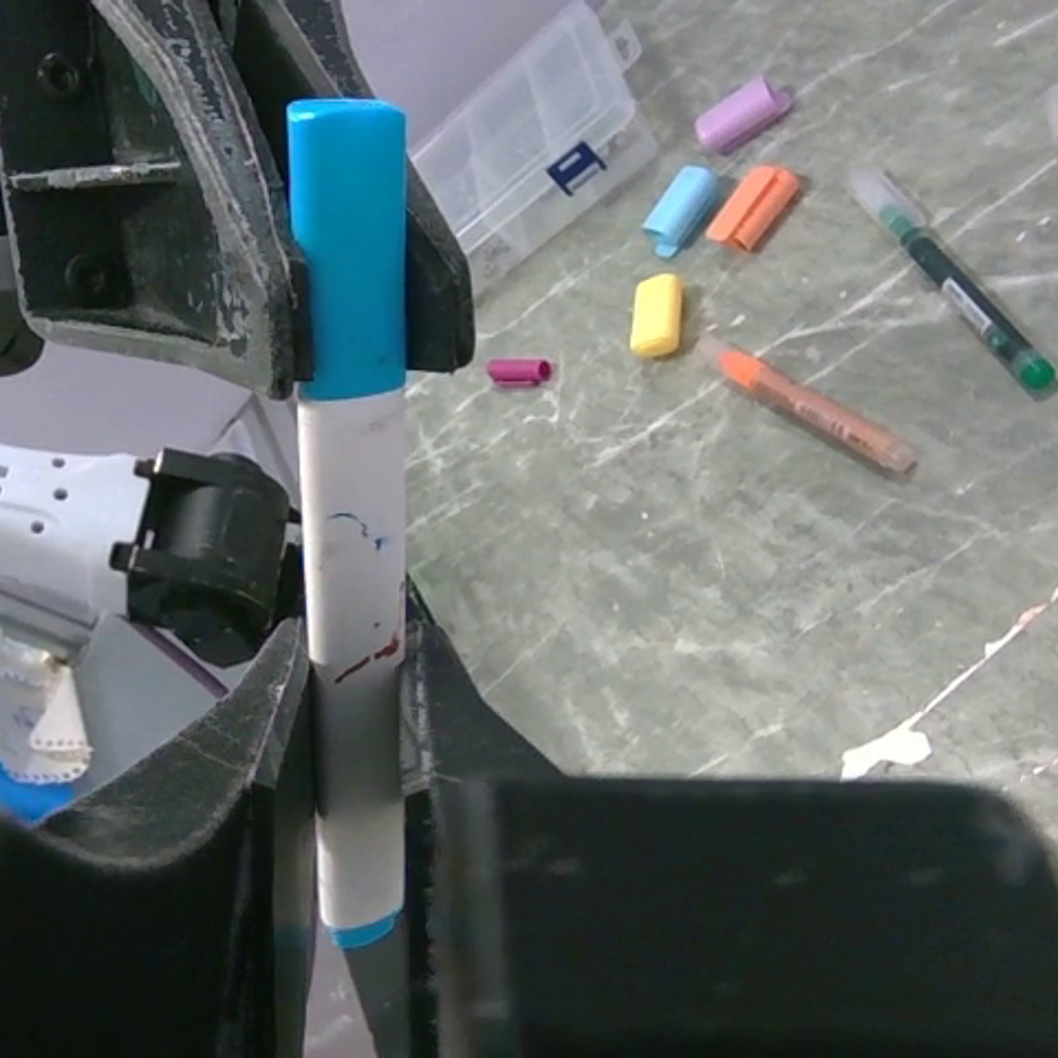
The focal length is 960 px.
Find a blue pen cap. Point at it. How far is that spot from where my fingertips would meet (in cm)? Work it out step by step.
Where the fingertips would meet: at (372, 645), depth ≈ 14.9 cm
Blue pen cap: at (686, 203), depth ≈ 48.0 cm
Forward = object depth - fingertip depth = 48.0 - 14.9 = 33.1 cm
Right of the fingertips ≈ 14.5 cm
Down from the fingertips ≈ -18.0 cm
Distance = sqrt(forward^2 + right^2 + down^2) = sqrt(33.1^2 + 14.5^2 + (-18.0)^2) = 40.4 cm
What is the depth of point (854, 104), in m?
0.450
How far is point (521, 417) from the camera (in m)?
0.527
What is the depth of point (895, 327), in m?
0.383
